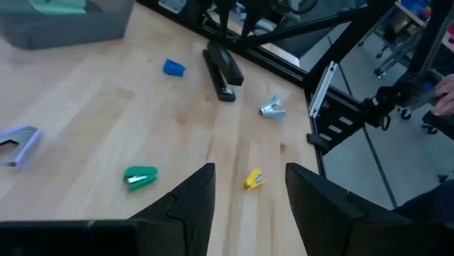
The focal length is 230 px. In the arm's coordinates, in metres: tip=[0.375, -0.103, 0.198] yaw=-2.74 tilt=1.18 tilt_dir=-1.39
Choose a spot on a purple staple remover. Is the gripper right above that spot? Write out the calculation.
Purple staple remover: at (23, 136)
Where the gripper would land: below the image
Error right in the image ≈ -0.167 m
Error up in the image ≈ 0.106 m
Image right, in the arm's axes = (cos(yaw), sin(yaw)) = (cos(-2.74), sin(-2.74)) = (-0.920, -0.391)
Image up, in the arm's axes = (-sin(yaw), cos(yaw)) = (0.391, -0.920)
Move = error right · image right + error up · image up = -0.167 · (-0.920, -0.391) + 0.106 · (0.391, -0.920) = (0.195, -0.032) m
Goal = tip + move = (0.375, -0.103) + (0.195, -0.032) = (0.570, -0.135) m
Length of the move = √(0.195² + (-0.032)²) = 0.198 m
Lined up (within 0.02 m)? 0.198 ≥ 0.02, so no
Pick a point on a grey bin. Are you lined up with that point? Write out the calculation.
Grey bin: at (33, 30)
Where the gripper would land: below the image
Error right in the image ≈ -0.232 m
Error up in the image ≈ 0.255 m
Image right, in the arm's axes = (cos(yaw), sin(yaw)) = (cos(-2.74), sin(-2.74)) = (-0.920, -0.391)
Image up, in the arm's axes = (-sin(yaw), cos(yaw)) = (0.391, -0.920)
Move = error right · image right + error up · image up = -0.232 · (-0.920, -0.391) + 0.255 · (0.391, -0.920) = (0.313, -0.144) m
Goal = tip + move = (0.375, -0.103) + (0.313, -0.144) = (0.688, -0.247) m
Length of the move = √(0.313² + (-0.144)²) = 0.345 m
Lined up (within 0.02 m)? 0.345 ≥ 0.02, so no
